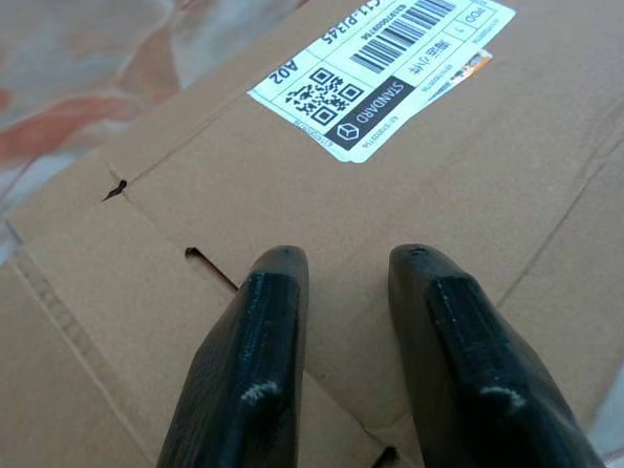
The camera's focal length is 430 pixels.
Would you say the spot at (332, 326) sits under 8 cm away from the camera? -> No.
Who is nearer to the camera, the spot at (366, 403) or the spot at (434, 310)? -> The spot at (434, 310).
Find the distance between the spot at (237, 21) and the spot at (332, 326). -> 14.1 cm.
